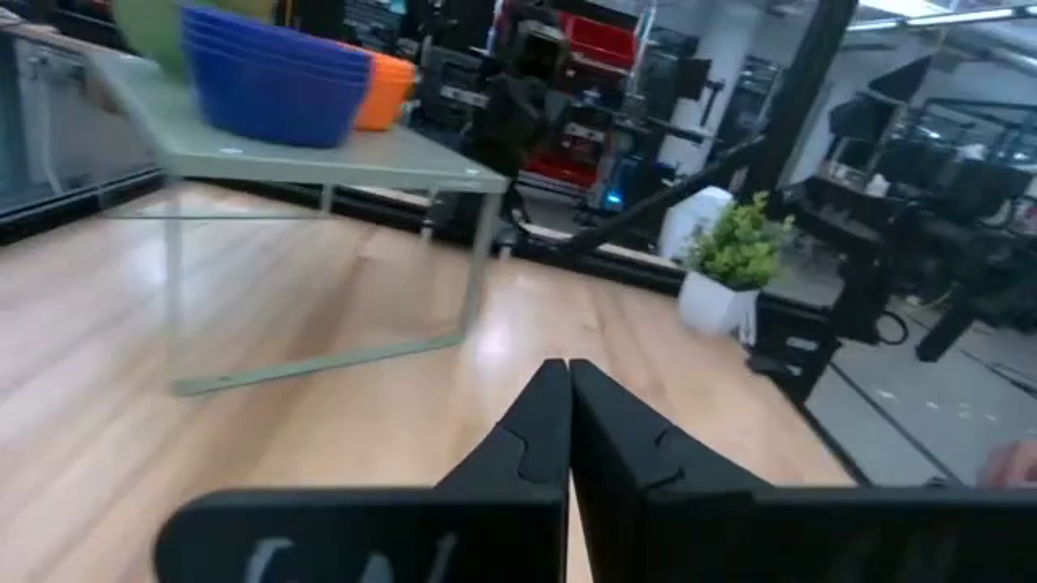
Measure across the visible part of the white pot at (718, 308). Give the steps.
Real size: about 10.1 cm
Opposite edges: (679, 296), (753, 318)
Size in pixels = sqrt((753 - 679)^2 + (318 - 296)^2) = 77 px
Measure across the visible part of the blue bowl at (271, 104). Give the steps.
Real size: about 4.4 cm
Opposite edges: (259, 138), (275, 67)
Size in pixels = sqrt((275 - 259)^2 + (138 - 67)^2) = 73 px
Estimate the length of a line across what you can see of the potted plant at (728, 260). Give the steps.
Real size: about 10.0 cm
Opposite edges: (689, 247), (774, 276)
Size in pixels = sqrt((774 - 689)^2 + (276 - 247)^2) = 90 px
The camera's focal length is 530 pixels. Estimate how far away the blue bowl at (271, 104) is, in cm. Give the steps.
Distance from the camera = focal length * real size / size in pixels = 530 * 4.4 / 73 = 31.9 cm
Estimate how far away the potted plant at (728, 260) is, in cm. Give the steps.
Distance from the camera = focal length * real size / size in pixels = 530 * 10.0 / 90 = 58.9 cm
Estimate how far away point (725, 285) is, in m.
0.61
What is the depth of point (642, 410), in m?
0.08
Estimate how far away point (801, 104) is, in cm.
66.0
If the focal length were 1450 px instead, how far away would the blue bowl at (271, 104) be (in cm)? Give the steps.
Distance from the camera = focal length * real size / size in pixels = 1450 * 4.4 / 73 = 87.4 cm
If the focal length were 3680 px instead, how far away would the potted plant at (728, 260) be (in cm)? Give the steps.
Distance from the camera = focal length * real size / size in pixels = 3680 * 10.0 / 90 = 408.9 cm
